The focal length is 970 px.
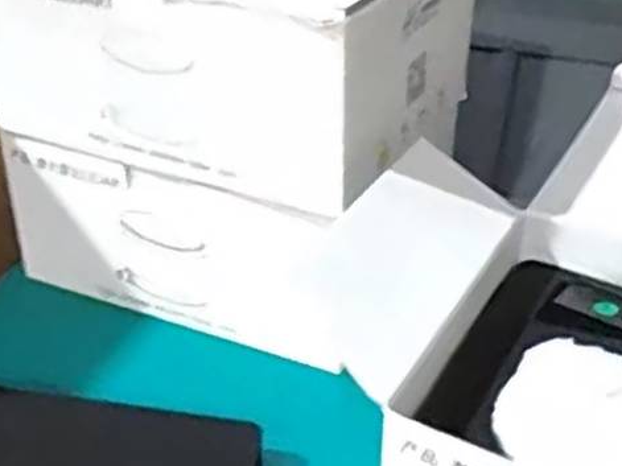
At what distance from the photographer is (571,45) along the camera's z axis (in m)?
1.00

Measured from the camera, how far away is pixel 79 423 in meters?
0.58

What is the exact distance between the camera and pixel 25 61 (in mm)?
647

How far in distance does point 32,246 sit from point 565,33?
58.1 centimetres

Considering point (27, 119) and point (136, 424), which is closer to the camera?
point (136, 424)

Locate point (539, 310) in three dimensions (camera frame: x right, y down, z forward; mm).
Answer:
(133, 45, 558)

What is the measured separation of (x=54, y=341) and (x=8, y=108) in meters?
0.17

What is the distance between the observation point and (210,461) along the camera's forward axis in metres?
0.57

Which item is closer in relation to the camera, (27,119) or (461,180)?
(461,180)

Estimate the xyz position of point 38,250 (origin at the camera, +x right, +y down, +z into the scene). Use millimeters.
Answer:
(-205, 13, 739)

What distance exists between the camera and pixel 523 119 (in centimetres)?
103.0

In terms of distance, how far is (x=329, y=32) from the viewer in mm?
516

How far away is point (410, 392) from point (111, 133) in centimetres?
30.2

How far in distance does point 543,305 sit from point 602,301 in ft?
0.11

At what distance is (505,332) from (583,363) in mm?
58

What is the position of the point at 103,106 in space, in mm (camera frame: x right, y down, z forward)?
(-132, -81, 629)

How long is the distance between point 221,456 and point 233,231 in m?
0.15

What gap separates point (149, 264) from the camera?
0.70 metres

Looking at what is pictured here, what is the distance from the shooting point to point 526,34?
1011 mm

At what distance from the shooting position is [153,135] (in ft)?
2.05
